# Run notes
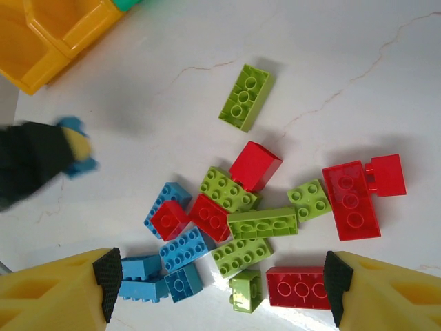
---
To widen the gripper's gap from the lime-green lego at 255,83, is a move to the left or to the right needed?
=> left
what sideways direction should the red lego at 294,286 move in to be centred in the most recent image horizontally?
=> left
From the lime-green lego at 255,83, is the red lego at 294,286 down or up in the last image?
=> down
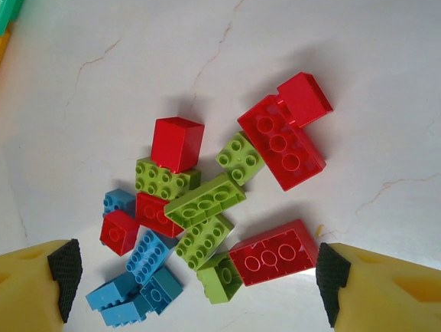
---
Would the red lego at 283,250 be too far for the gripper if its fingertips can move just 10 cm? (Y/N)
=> Y
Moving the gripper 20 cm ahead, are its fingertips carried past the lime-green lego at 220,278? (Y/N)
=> Y
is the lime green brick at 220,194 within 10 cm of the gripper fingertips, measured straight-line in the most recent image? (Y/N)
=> N
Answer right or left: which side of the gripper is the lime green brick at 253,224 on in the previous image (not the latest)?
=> right
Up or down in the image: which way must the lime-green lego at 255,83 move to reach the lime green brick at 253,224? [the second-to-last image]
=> down
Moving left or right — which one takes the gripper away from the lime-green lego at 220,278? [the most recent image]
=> left
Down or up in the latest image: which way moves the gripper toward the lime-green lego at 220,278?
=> down
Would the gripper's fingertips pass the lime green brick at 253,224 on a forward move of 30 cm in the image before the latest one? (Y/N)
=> Y
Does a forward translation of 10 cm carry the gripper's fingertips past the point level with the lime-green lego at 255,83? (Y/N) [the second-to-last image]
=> N
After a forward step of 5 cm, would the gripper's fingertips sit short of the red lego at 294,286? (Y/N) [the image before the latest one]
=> Y
